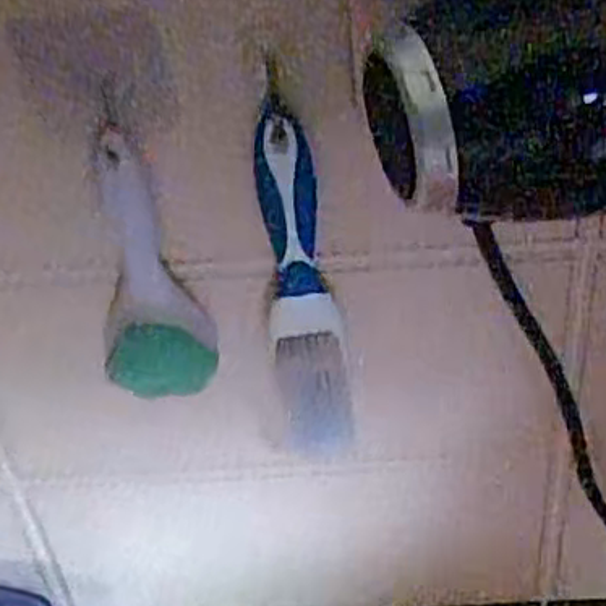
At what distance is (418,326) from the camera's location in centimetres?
50.2

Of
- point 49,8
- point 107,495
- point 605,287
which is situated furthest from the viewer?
point 107,495

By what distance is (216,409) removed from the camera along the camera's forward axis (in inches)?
21.82

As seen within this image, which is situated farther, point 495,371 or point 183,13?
point 495,371

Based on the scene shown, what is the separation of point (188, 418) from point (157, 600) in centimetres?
16.5

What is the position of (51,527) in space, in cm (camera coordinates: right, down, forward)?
(-14.7, 13.1, 62.4)

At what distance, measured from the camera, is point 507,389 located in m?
0.533

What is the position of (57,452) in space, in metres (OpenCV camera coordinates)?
(-0.135, 0.082, 0.582)

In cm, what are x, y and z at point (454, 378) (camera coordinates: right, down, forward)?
(7.8, 3.9, 52.8)

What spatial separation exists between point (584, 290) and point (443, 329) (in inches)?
2.86

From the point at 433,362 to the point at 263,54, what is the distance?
0.191 m

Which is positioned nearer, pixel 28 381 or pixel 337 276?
pixel 337 276

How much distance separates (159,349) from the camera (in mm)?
488

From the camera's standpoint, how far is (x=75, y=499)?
1.996 ft

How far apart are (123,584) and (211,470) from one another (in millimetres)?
120

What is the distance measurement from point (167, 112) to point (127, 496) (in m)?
0.269

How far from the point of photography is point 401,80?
0.283 m

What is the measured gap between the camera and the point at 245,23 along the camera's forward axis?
39.4 cm

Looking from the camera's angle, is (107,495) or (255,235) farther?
(107,495)

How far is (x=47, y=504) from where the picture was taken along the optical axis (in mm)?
612

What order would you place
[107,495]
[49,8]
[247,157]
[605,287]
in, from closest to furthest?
1. [49,8]
2. [247,157]
3. [605,287]
4. [107,495]

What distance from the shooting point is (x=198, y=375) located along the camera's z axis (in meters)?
0.500

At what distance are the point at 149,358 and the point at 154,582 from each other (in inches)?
8.61
